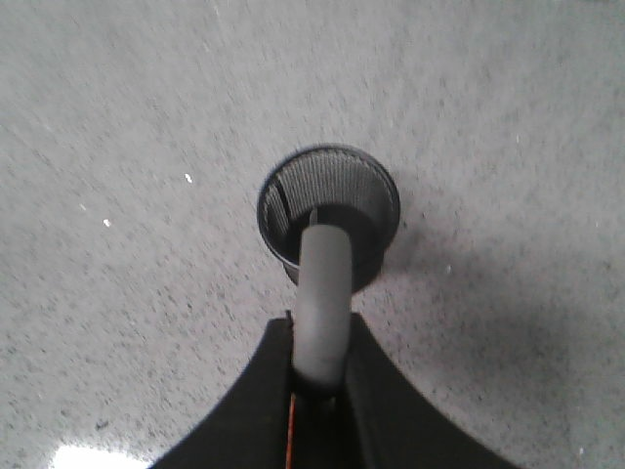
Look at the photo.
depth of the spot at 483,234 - 38.2 cm
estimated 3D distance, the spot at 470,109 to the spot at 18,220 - 40.1 cm
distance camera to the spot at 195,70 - 45.7 cm
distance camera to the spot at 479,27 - 45.3 cm
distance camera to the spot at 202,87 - 44.9 cm
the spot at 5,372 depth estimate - 36.6 cm
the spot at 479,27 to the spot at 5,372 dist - 49.7 cm
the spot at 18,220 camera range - 41.1 cm
